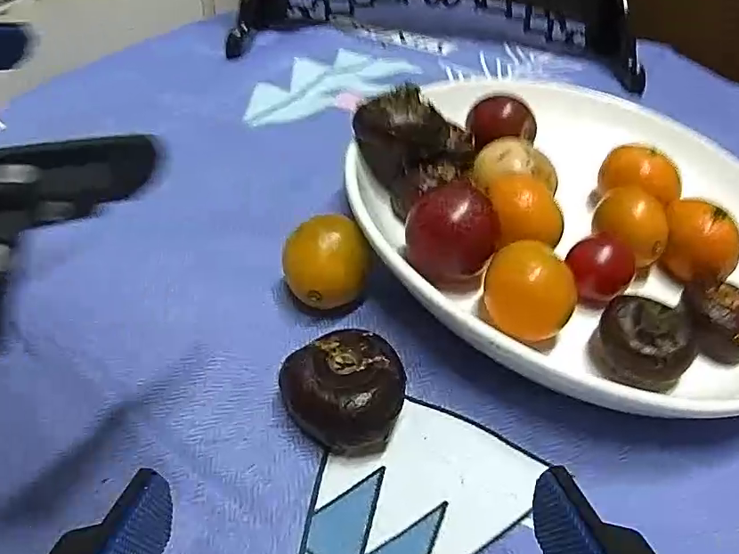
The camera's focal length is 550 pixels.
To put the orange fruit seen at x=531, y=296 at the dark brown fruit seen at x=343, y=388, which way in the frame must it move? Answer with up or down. down
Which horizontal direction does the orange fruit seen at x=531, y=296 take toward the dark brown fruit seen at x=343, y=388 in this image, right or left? left
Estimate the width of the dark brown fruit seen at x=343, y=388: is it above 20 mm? yes
